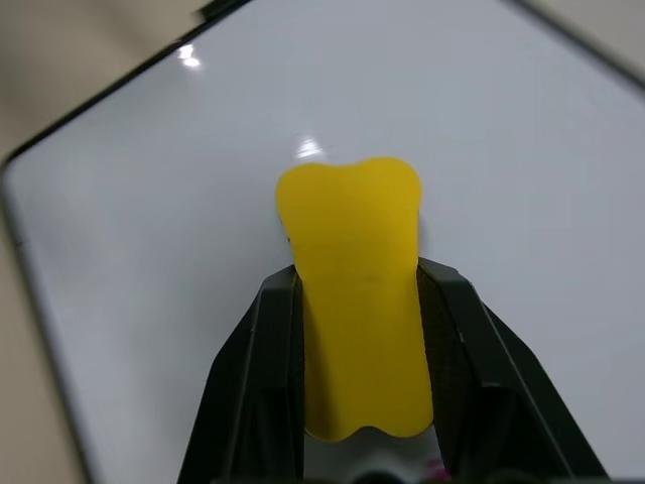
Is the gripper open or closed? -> Closed on an object
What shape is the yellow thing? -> It is long and bone-like, with a narrower middle and a notch at each end.
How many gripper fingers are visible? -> Two
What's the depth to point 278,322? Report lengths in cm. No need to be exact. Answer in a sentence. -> Point 278,322 sits about 7 cm away.
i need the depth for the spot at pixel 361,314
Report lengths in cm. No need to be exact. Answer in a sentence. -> It's 9 cm away.
